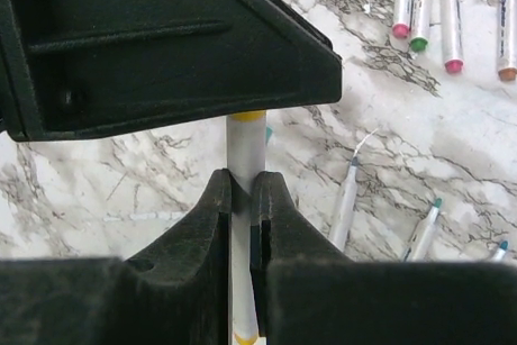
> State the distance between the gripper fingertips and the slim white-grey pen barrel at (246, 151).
1.2 centimetres
